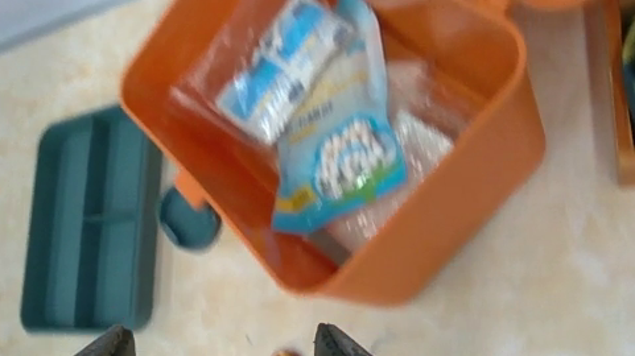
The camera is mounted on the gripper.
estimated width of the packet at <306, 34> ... 48 mm
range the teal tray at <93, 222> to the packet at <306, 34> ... 267 mm
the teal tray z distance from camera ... 542 mm
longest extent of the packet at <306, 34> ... 100 mm
